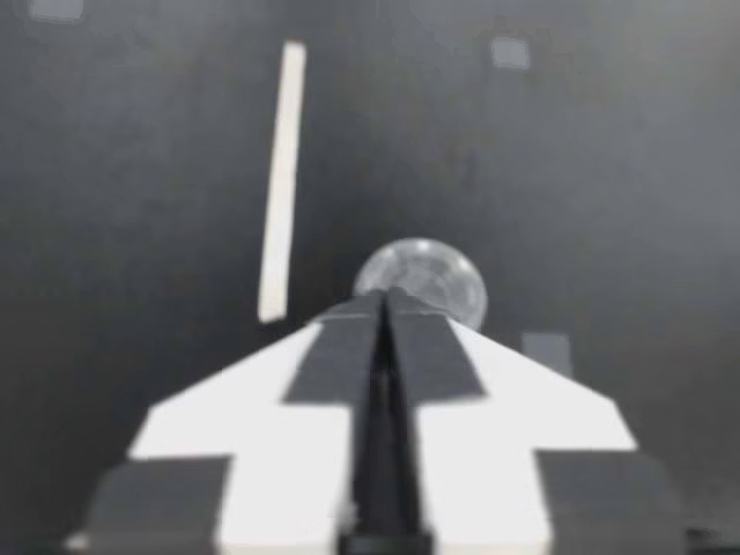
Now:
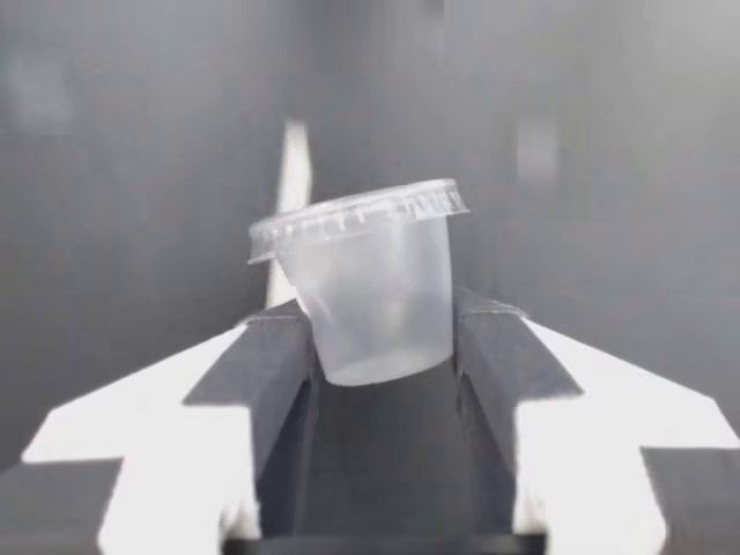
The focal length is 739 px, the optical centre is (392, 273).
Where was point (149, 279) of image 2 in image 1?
[166, 160]
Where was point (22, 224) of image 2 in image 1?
[50, 113]
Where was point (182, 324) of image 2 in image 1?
[197, 198]
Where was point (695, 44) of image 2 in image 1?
out of view
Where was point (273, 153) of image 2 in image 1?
[271, 50]
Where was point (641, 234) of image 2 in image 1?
[601, 123]
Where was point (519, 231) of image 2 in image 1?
[493, 120]
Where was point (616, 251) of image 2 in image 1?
[579, 138]
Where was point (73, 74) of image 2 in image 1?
out of view
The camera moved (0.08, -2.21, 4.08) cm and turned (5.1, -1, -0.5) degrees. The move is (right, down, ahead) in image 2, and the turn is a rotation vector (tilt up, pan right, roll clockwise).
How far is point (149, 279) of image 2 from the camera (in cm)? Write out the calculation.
Same point in image 1: (166, 160)
Lens distortion: small
Corrected for the turn = (166, 160) rotated by (-5.1, 1, 0.5) degrees = (183, 225)
Disparity in y = 225 - 279 = -54 px
Pixels from centre = 225 - 273 = -48 px
Depth = (focal length * move down - pixels from centre * move ahead) / disparity = (739 * (-2.21) - (-48) * 4.08) / (-54) = (-1633.19 - (-195.84)) / (-54) = -1437.35 / (-54) = 26.6 cm
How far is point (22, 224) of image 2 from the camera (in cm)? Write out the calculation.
Same point in image 1: (50, 113)
Lens distortion: small
Corrected for the turn = (50, 113) rotated by (-5.1, 1, 0.5) degrees = (72, 179)
Disparity in x = 72 - 22 = 50 px
Pixels from centre = 72 - 392 = -320 px
Depth = (focal length * move right - pixels from centre * move ahead) / disparity = (739 * 0.08 - (-320) * 4.08) / 50 = (59.12 - (-1305.6)) / 50 = 1364.72 / 50 = 27.3 cm
